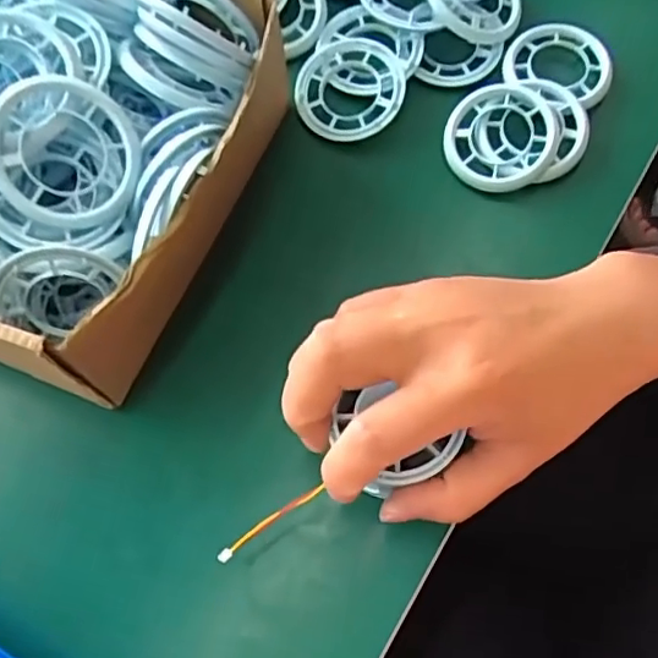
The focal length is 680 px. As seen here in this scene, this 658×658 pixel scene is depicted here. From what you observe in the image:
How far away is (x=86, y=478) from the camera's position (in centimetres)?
31.3

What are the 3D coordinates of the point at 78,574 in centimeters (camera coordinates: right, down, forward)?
(-11.0, 10.9, 30.0)

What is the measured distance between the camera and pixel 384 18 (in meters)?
0.389

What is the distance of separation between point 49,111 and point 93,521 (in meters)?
0.172

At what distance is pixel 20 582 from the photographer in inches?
11.69

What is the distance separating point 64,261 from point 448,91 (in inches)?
8.61

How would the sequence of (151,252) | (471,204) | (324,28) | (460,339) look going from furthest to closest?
(324,28) > (471,204) > (151,252) > (460,339)

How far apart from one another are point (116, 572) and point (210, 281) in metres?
0.150

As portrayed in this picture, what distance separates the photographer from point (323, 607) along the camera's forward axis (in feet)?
0.997

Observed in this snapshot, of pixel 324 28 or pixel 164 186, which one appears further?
pixel 324 28

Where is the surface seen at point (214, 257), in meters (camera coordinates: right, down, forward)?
(-0.058, -0.035, 0.367)

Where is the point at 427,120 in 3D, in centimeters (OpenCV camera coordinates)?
(5.4, -10.9, 37.7)

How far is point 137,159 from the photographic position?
11.85 inches

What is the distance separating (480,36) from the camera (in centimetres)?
38.1

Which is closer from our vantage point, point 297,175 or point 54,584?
point 54,584

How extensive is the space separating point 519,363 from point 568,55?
22.7cm

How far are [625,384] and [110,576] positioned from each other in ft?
0.780

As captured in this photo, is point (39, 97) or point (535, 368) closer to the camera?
point (535, 368)

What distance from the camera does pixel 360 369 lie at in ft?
0.786

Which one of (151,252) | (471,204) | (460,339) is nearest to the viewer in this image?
(460,339)

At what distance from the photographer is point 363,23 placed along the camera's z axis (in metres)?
0.393

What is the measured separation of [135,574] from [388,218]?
8.47 inches

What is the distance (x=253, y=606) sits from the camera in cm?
30.2
